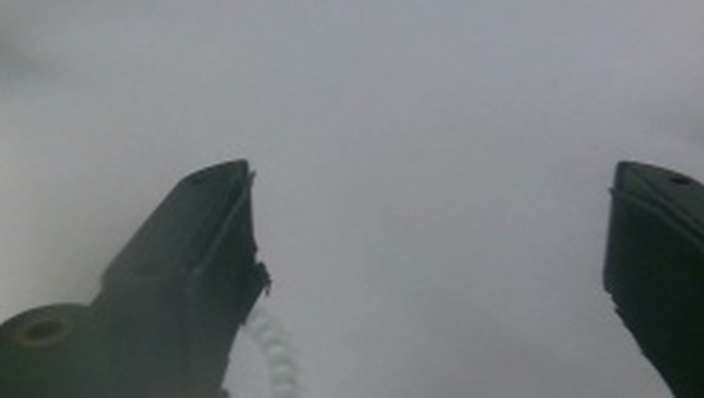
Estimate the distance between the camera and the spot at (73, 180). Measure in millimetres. 247
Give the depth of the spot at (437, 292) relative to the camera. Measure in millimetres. 180
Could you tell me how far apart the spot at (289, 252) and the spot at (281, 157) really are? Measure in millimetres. 43
